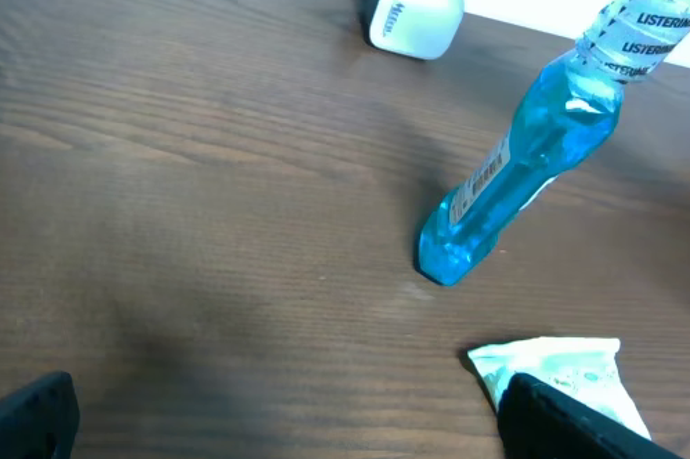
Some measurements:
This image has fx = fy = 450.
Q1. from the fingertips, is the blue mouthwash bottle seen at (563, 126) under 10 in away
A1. Yes.

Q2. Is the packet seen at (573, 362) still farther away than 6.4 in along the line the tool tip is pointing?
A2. No.

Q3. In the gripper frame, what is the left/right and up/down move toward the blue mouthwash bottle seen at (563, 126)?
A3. 4.8 in right / 1.2 in up.

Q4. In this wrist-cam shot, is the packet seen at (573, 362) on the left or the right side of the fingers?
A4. right

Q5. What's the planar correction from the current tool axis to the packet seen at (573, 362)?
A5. 5.9 in right / 3.4 in down.

